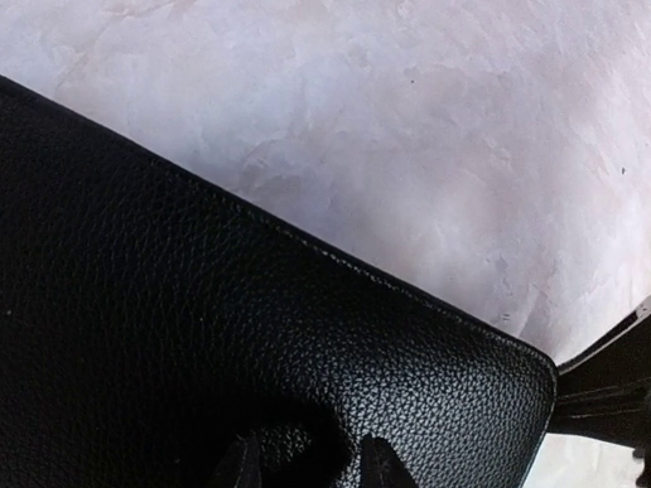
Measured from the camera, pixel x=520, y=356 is 13 cm away.
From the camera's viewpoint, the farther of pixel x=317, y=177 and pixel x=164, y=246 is pixel x=317, y=177.
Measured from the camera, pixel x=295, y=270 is 11 cm away.
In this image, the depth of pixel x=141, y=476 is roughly 9 cm.
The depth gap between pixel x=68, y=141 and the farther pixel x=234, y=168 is 4 cm.
